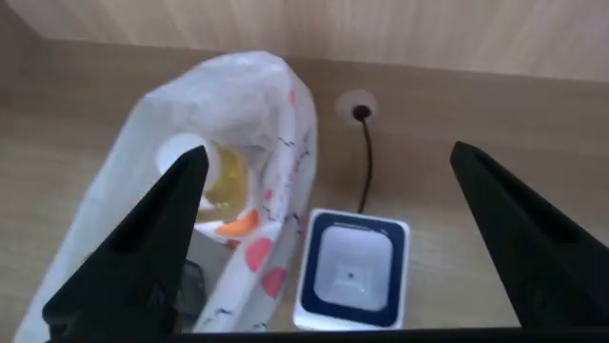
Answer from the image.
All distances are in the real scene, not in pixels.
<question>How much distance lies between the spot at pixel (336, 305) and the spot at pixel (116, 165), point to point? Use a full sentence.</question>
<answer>The distance of the spot at pixel (336, 305) from the spot at pixel (116, 165) is about 24.3cm.</answer>
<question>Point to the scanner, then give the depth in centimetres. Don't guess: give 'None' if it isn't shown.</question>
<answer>(352, 267), 28.5cm</answer>
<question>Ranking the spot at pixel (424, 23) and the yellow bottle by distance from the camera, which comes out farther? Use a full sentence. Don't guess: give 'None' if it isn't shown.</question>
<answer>Depth comparison of the spot at pixel (424, 23) and the yellow bottle: the farther is the spot at pixel (424, 23).</answer>
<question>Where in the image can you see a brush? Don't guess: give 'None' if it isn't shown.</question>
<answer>None</answer>
